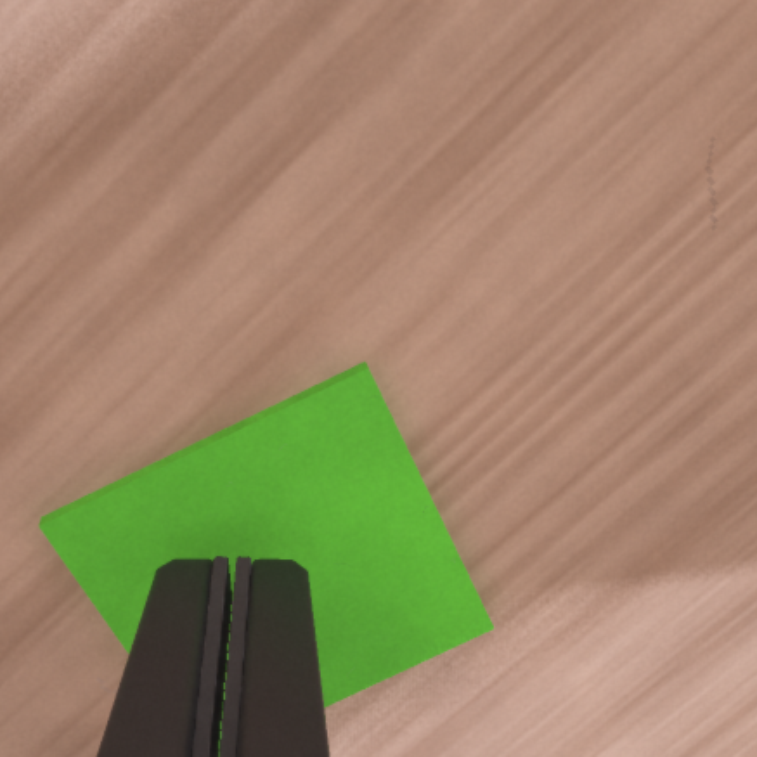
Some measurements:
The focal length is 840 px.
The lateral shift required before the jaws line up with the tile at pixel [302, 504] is 0.3 inches to the right.
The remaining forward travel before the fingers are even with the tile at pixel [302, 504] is 0.3 inches.
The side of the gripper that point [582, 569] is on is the right.
